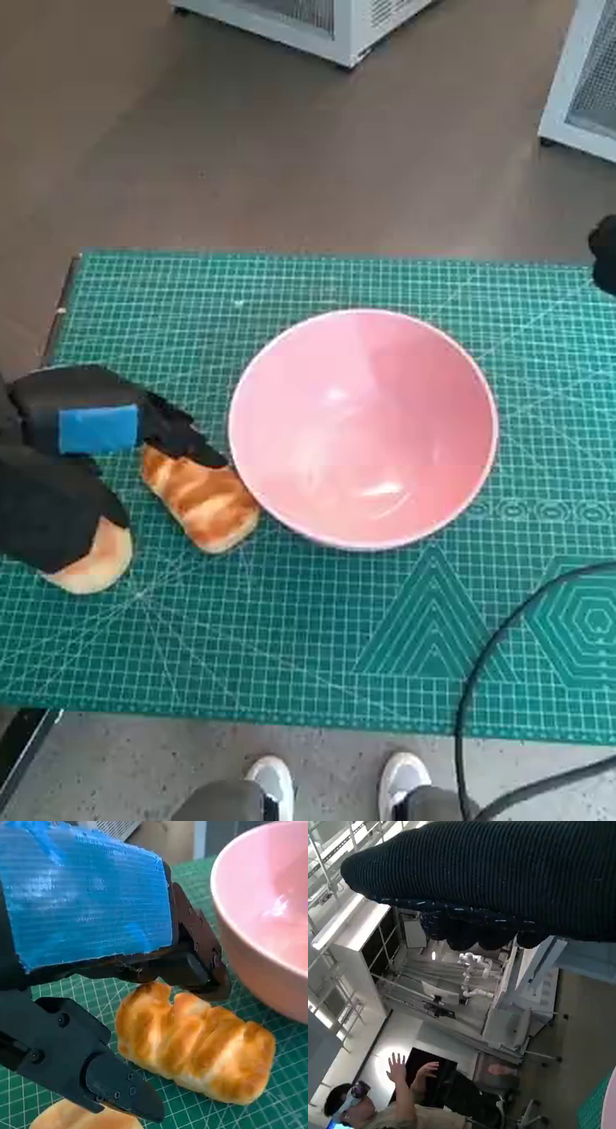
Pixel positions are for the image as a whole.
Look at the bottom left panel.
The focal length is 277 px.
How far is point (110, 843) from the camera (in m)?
0.068
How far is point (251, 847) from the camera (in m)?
0.237
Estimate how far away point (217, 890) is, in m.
0.198
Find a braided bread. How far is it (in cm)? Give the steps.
Position in the image: (196, 1042)
Edges: (117, 1010), (269, 1076)
Size in pixels = sqrt((269 - 117)**2 + (1076 - 1010)**2) = 166 px
True size ~ 10.9 cm
Depth = focal length * true size / size in pixels = 277 * 10.9 / 166 = 18.2 cm
